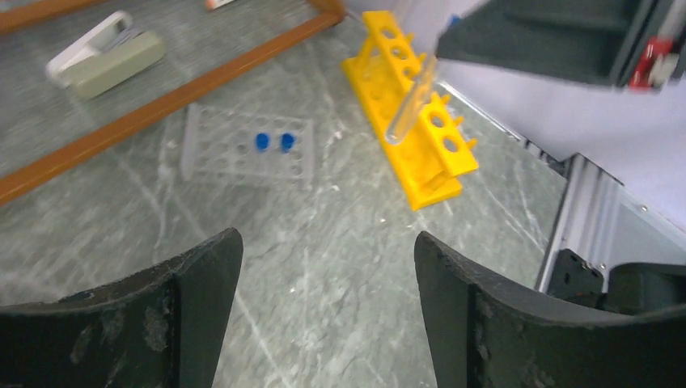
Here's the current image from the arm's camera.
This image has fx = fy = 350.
1. Which is nearer to the fingertips of the gripper, the yellow holed rack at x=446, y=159 or the blue cap at x=286, y=137?
A) the yellow holed rack
B) the blue cap
B
